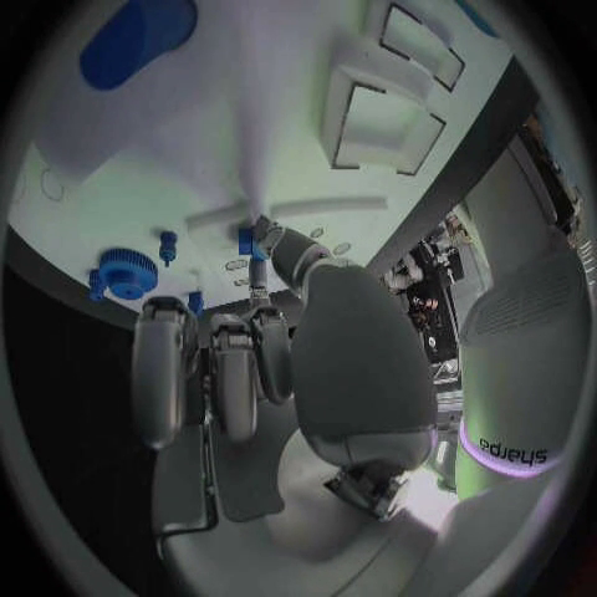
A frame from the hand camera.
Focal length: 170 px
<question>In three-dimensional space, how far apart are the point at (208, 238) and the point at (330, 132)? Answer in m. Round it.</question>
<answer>About 0.11m.</answer>
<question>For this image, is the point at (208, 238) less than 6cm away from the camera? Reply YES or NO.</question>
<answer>NO</answer>
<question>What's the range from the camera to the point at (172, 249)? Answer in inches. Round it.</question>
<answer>It's 4in away.</answer>
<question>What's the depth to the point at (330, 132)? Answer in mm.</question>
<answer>Close to 72mm.</answer>
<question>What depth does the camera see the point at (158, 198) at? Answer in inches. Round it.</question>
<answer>It's roughly 3in from the lens.</answer>
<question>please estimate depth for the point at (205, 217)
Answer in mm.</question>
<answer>Estimated at 109mm.</answer>
